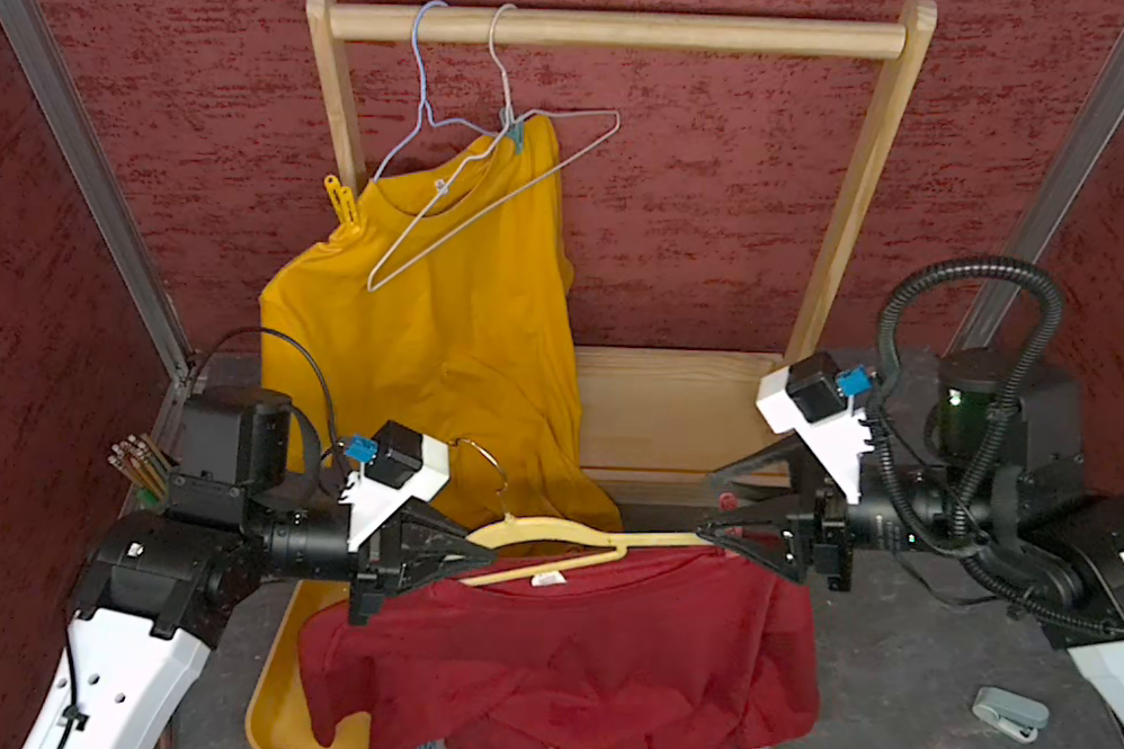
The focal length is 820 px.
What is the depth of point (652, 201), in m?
1.045
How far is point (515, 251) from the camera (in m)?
0.973
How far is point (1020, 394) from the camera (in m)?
0.435
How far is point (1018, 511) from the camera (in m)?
0.456
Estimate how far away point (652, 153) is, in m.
0.988
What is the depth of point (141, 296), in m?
1.141
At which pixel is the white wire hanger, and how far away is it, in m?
(544, 174), 0.914 m
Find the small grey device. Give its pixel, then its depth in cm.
(997, 710), 87.8 cm
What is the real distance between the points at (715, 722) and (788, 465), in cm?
32.7
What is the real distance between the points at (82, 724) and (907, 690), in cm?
82.9
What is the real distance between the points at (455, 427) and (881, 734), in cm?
60.5
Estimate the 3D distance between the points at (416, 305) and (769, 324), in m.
0.571
